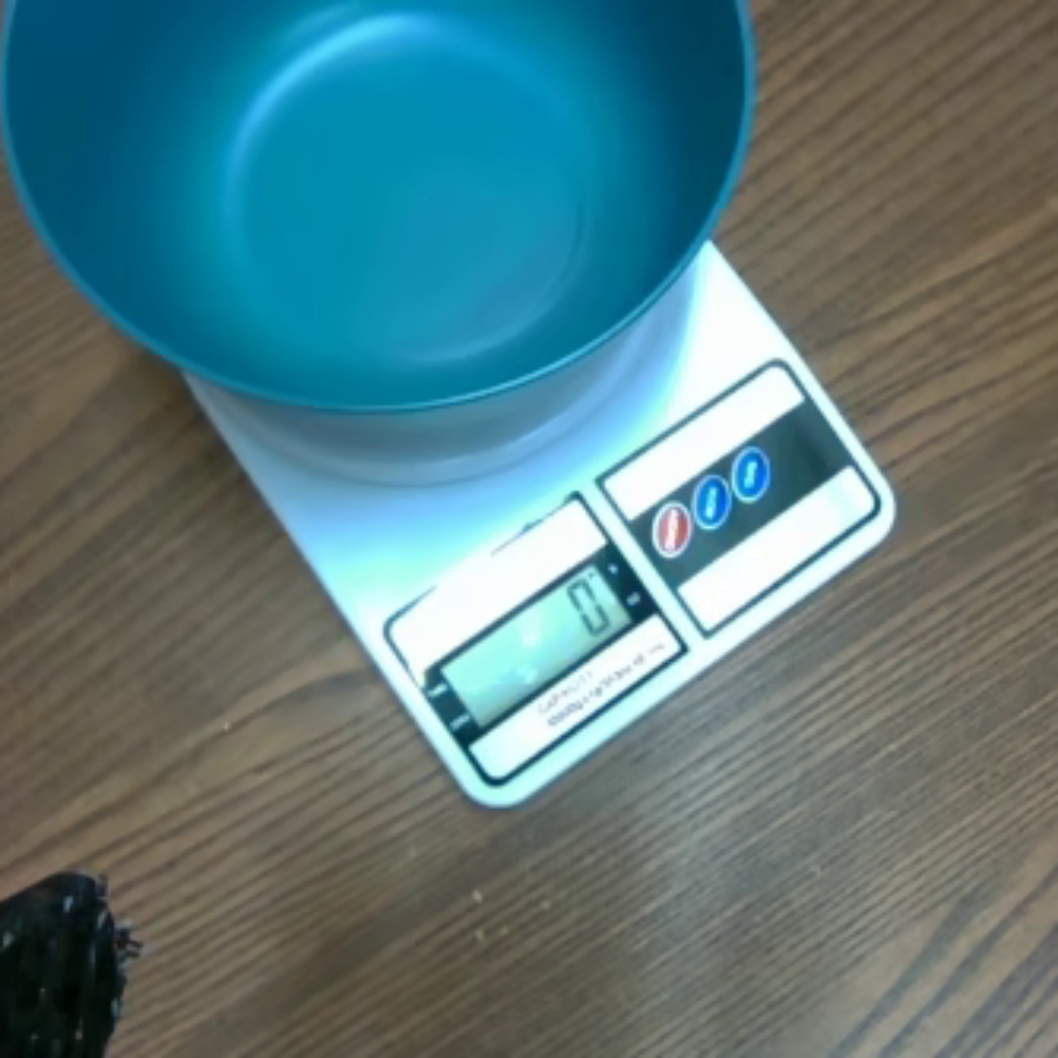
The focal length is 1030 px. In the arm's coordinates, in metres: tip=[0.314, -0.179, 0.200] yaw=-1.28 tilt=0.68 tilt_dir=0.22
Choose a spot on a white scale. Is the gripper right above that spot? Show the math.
White scale: pixel (559, 559)
Where the gripper would land: (576, 848)
Gap right in the picture ≈ -0.006 m
Gap up in the picture ≈ 0.080 m
Picture right, in the arm's axes = (cos(yaw), sin(yaw)) = (cos(-1.28), sin(-1.28)) = (0.287, -0.958)
Picture up, in the arm's axes = (-sin(yaw), cos(yaw)) = (0.958, 0.287)
Move = gap right × picture right + gap up × picture up = -0.006 × (0.287, -0.958) + 0.080 × (0.958, 0.287) = (0.075, 0.029) m
Goal = tip + move = (0.314, -0.179) + (0.075, 0.029) = (0.389, -0.150) m
Length of the move = √(0.075² + 0.029²) = 0.080 m
Lined up (within 0.02 m)? 0.080 ≥ 0.02, so no
